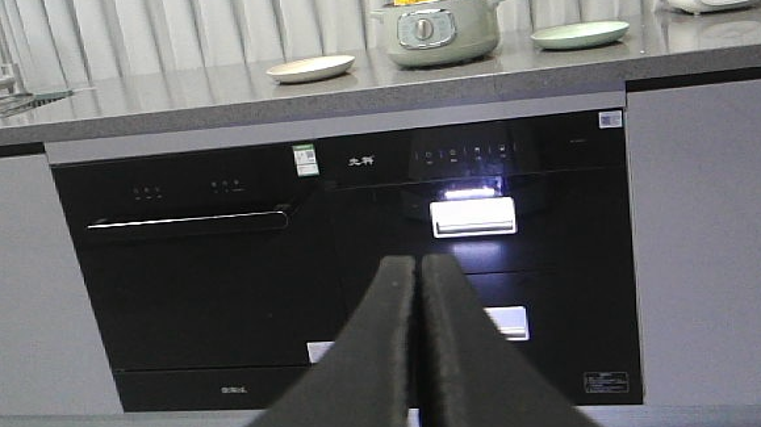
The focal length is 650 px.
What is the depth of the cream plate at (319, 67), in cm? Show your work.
Physical size ~ 19.0 cm
Edges: (271, 76), (352, 62)
Size in the image = sqrt((352 - 271)**2 + (76 - 62)**2) = 82 px
Depth = focal length * physical size / size in the image = 650 * 19.0 / 82 = 150.6 cm
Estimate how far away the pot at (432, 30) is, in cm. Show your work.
Physical size ~ 23.2 cm
Edges: (385, 38), (496, 21)
Size in the image = sqrt((496 - 385)**2 + (38 - 21)**2) = 112 px
Depth = focal length * physical size / size in the image = 650 * 23.2 / 112 = 134.6 cm
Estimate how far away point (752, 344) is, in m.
1.27
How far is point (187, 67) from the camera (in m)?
2.03
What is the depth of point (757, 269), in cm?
122.5
